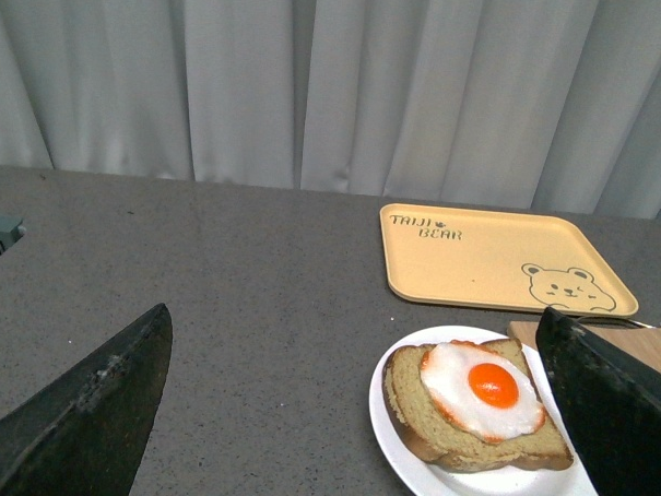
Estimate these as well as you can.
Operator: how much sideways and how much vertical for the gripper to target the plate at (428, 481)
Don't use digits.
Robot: Right seventy-nine millimetres, down two hundred fifty-three millimetres
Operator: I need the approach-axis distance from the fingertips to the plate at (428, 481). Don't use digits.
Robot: One hundred twelve millimetres
